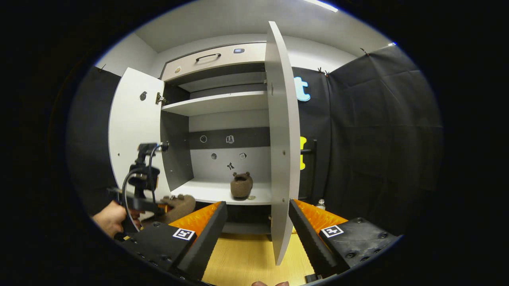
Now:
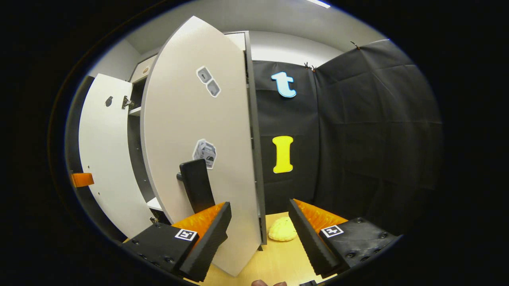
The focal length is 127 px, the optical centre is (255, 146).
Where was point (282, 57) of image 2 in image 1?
[297, 62]
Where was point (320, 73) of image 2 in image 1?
[333, 78]
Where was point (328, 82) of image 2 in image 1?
[340, 87]
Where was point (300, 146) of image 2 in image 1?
[312, 146]
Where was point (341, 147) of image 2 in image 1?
[350, 149]
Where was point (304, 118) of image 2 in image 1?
[317, 121]
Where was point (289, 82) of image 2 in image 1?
[304, 87]
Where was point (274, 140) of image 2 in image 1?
hidden
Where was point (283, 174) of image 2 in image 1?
hidden
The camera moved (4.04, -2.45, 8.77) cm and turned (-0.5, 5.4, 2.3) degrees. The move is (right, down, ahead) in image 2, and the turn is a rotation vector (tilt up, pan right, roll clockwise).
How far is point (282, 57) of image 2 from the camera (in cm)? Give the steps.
In image 1: (297, 62)
Lens distortion: too large to triangulate
Estimated depth ≈ 94.3 cm
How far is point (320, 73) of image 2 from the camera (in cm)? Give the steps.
In image 1: (333, 78)
Lens distortion: too large to triangulate
Estimated depth ≈ 87.7 cm
